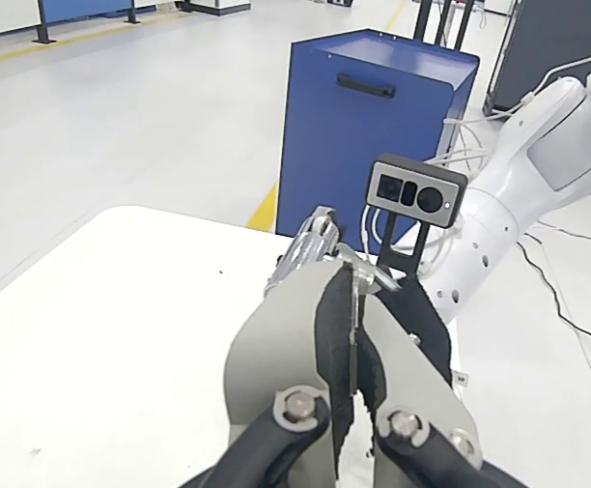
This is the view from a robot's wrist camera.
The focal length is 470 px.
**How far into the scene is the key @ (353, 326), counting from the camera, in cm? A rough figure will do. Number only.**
12

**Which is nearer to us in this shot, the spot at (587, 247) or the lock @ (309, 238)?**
lock @ (309, 238)

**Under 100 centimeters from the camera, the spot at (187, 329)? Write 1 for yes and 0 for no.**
1

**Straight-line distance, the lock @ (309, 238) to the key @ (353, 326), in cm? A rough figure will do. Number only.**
8

